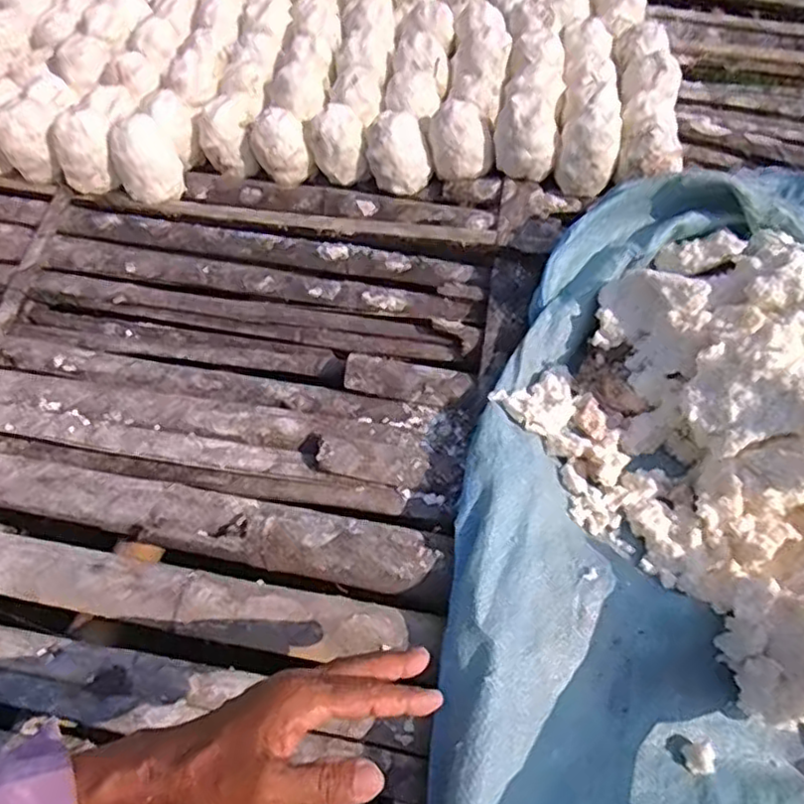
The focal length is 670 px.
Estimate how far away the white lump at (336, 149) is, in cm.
92.5
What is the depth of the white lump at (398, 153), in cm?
90.9
